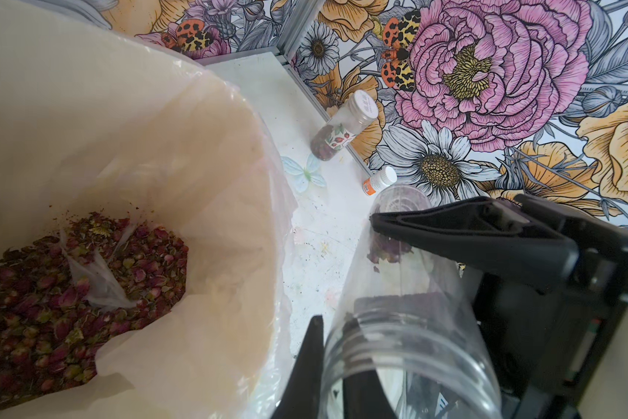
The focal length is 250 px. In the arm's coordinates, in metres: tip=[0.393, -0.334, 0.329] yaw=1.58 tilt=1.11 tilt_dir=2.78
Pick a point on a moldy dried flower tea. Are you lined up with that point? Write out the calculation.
Moldy dried flower tea: at (66, 282)
Going straight down, the gripper lands at: (276, 334)
Offset right in the picture ≈ -0.130 m
Offset up in the picture ≈ 0.046 m
Picture right, in the arm's axes = (cos(yaw), sin(yaw)) = (cos(1.58), sin(1.58)) = (-0.009, 1.000)
Picture up, in the arm's axes = (-sin(yaw), cos(yaw)) = (-1.000, -0.009)
Move = offset right * picture right + offset up * picture up = -0.130 * (-0.009, 1.000) + 0.046 * (-1.000, -0.009) = (-0.045, -0.130) m
New position = tip + move = (0.393, -0.334) + (-0.045, -0.130) = (0.348, -0.464) m
Distance to move = sqrt((-0.045)^2 + (-0.130)^2) = 0.138 m
Lined up (within 0.02 m)? 0.138 >= 0.02, so no
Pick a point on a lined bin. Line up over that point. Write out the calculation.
Lined bin: at (227, 129)
Going straight down, the gripper lands at: (276, 334)
Offset right in the picture ≈ -0.046 m
Offset up in the picture ≈ 0.131 m
Picture right, in the arm's axes = (cos(yaw), sin(yaw)) = (cos(1.58), sin(1.58)) = (-0.009, 1.000)
Picture up, in the arm's axes = (-sin(yaw), cos(yaw)) = (-1.000, -0.009)
Move = offset right * picture right + offset up * picture up = -0.046 * (-0.009, 1.000) + 0.131 * (-1.000, -0.009) = (-0.131, -0.047) m
New position = tip + move = (0.393, -0.334) + (-0.131, -0.047) = (0.262, -0.381) m
Distance to move = sqrt((-0.131)^2 + (-0.047)^2) = 0.139 m
Already lined up (within 0.02 m)? 0.139 >= 0.02, so no
